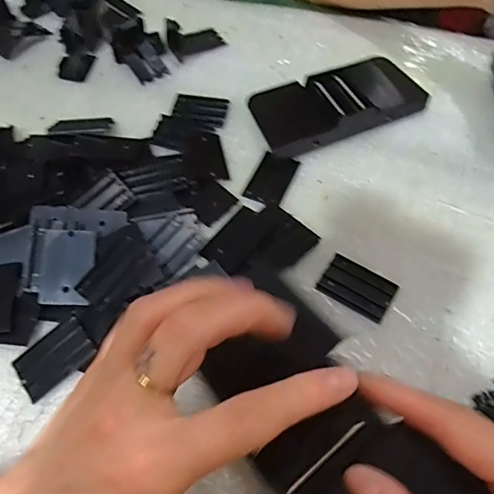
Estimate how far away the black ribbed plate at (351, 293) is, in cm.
35.6
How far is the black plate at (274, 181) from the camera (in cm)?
40.7
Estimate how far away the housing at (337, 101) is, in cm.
43.9
